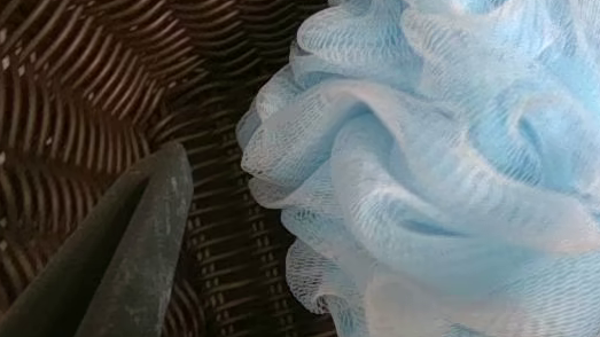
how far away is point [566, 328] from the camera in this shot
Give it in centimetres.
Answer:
It's roughly 17.2 cm from the lens.
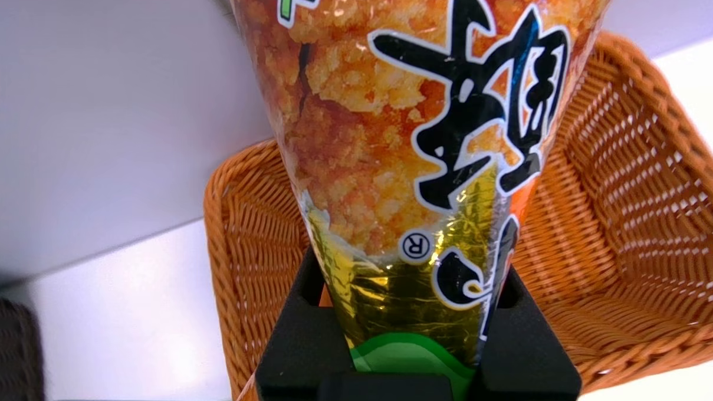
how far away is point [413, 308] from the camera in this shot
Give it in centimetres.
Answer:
It's roughly 6.7 cm from the lens.
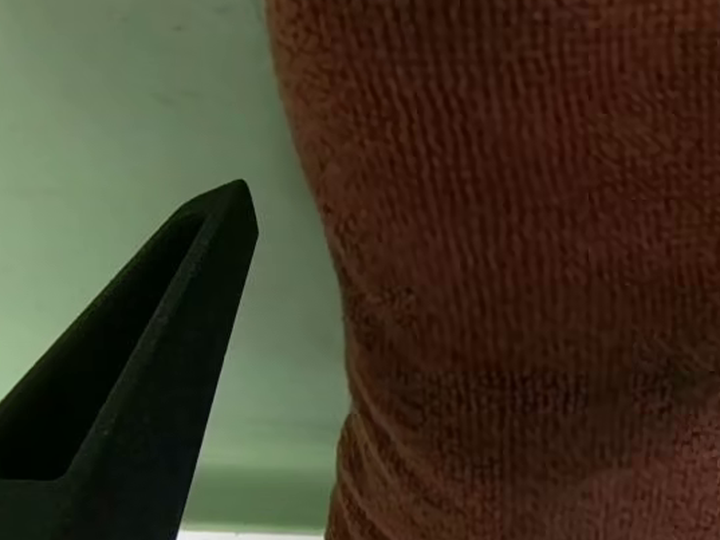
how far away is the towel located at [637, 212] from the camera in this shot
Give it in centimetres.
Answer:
It's roughly 8.7 cm from the lens.
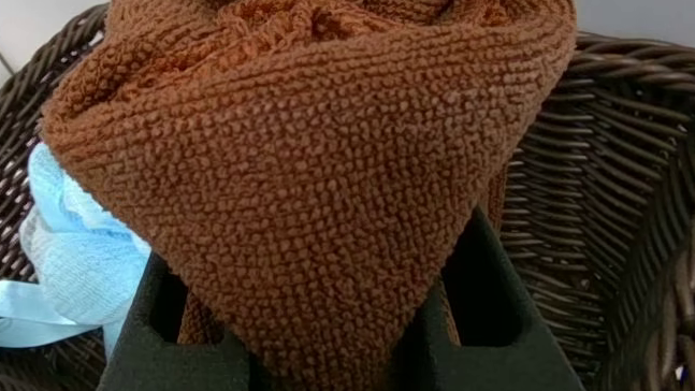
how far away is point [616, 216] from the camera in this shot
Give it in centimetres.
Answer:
It's roughly 25.4 cm from the lens.
